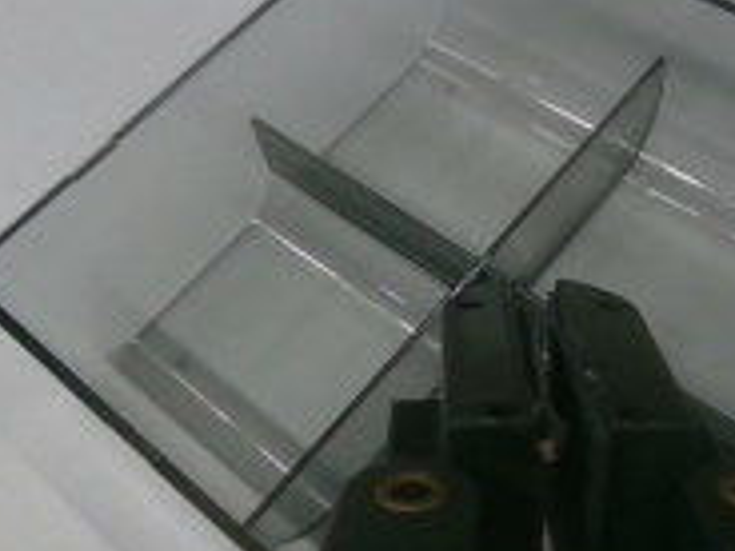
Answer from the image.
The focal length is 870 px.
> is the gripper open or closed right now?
It's closed or very nearly so, with just a narrow gap between the jaws.
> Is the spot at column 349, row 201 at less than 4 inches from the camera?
nope
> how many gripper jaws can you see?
Two jaws
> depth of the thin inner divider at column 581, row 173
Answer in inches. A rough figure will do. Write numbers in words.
seven inches
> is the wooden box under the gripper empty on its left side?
The box is clear smoky plastic, not wood, and the compartments on its left side look empty.
